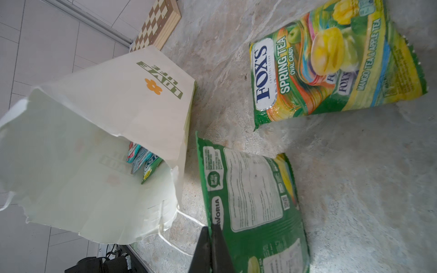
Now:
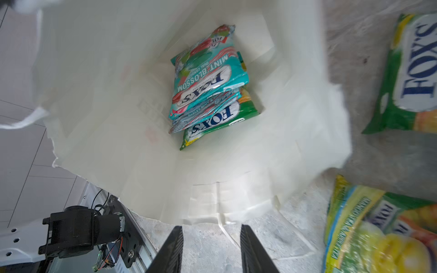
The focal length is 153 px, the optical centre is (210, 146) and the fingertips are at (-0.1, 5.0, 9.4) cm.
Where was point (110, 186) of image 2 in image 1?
[73, 227]
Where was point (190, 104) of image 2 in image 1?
[135, 148]
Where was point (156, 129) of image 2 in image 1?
[118, 174]
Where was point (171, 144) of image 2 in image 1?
[133, 181]
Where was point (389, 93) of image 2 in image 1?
[253, 100]
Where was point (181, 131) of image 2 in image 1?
[139, 169]
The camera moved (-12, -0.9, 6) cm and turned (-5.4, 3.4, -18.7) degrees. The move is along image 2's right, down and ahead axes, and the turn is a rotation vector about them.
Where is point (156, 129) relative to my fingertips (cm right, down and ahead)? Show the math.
Match in image 1: (118, 174)
Lens distortion: small
Corrected for the turn = (118, 174) rotated by (5.4, -3.4, 18.7) degrees = (104, 127)
Disparity in x = 104 - 156 = -52 px
Pixels from centre = 104 - 210 = -106 px
Depth = (focal length · move right - pixels from centre · move ahead) / disparity = (153 · (-12) - (-106) · 6) / (-52) = (-1836 - (-636)) / (-52) = -1200 / (-52) = 23.1 cm
Right of the camera = (x - centre x) · depth / focal length = (156 - 210) · 23.1 / 153 = -8.2 cm
Down from the camera = (y - centre y) · depth / focal length = (129 - 146) · 23.1 / 153 = -2.6 cm
From the fingertips = (right, down, depth) - fingertips = (-8.2, -2.6, 23.1) - (-0.1, 5.0, 9.4) = (-8.1, -7.6, 13.7) cm
Would the fingertips close on that exact spot? no
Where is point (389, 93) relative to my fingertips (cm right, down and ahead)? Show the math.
Match in image 1: (253, 100)
Lens distortion: small
Corrected for the turn = (253, 100) rotated by (5.4, -3.4, 18.7) degrees = (259, 100)
Disparity in x = 259 - 389 = -130 px
Pixels from centre = 259 - 210 = 49 px
Depth = (focal length · move right - pixels from centre · move ahead) / disparity = (153 · (-12) - 49 · 6) / (-130) = (-1836 - 294) / (-130) = -2130 / (-130) = 16.4 cm
Right of the camera ≈ 19.1 cm
Down from the camera ≈ -5.4 cm
From the fingertips = (right, down, depth) - fingertips = (19.1, -5.4, 16.4) - (-0.1, 5.0, 9.4) = (19.2, -10.4, 7.0) cm
Would the fingertips close on that exact spot? no
